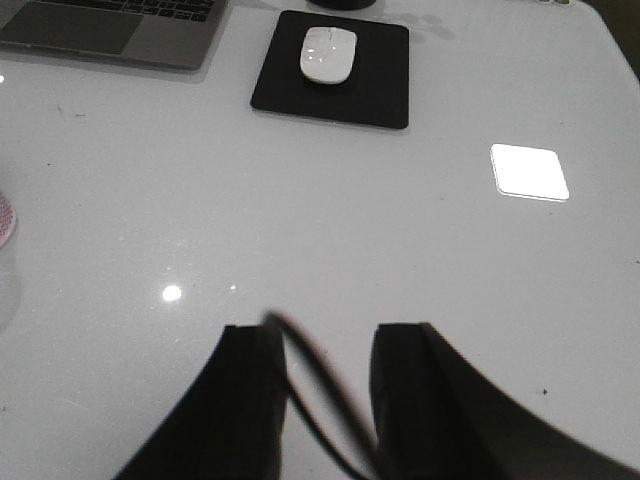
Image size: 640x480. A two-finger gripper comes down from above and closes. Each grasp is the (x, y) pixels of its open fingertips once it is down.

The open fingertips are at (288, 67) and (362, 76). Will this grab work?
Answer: Yes

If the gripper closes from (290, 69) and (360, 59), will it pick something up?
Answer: Yes

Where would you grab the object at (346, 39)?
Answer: [[292, 58], [361, 68]]

